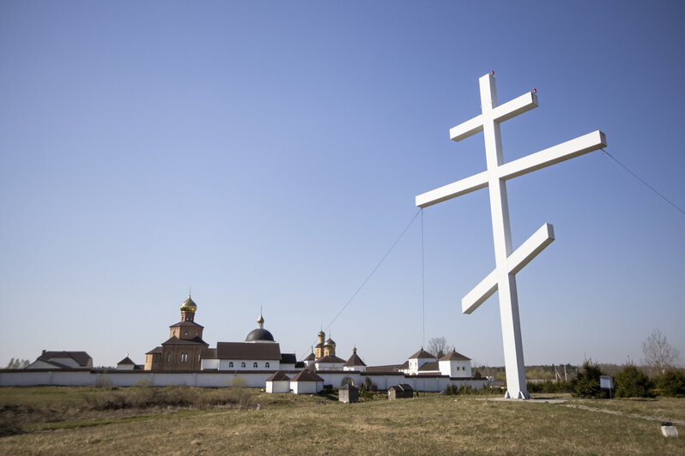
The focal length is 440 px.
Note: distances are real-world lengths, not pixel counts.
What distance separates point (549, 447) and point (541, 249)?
18.6 ft

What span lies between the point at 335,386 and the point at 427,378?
981 cm

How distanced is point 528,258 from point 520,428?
4.74 m

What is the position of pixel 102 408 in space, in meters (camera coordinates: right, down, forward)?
(-15.18, 11.43, 27.55)

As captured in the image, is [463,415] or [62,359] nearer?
[463,415]

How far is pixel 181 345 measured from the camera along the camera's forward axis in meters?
56.7

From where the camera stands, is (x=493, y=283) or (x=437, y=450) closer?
(x=437, y=450)

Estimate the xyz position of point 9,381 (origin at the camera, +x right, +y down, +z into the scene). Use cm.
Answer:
(-2793, 1283, 3647)

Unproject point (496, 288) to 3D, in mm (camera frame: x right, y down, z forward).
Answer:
(4794, 1883, 13547)

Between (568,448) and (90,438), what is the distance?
47.3 ft

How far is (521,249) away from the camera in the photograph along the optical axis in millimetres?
12812

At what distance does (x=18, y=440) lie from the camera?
15750 mm

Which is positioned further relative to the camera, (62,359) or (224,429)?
(62,359)

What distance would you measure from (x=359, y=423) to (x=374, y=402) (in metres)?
6.88

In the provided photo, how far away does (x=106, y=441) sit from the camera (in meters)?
13.6

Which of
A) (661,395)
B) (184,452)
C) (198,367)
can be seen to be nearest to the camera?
(184,452)

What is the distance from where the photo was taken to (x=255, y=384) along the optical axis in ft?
148

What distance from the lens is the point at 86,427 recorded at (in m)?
19.3

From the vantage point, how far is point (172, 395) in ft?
104

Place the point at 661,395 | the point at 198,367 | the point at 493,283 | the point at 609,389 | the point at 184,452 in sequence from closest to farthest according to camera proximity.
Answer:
the point at 184,452, the point at 493,283, the point at 609,389, the point at 661,395, the point at 198,367

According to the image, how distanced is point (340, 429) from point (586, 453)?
632 centimetres

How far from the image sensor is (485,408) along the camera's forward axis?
42.2 ft

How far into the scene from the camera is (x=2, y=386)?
35.6 meters
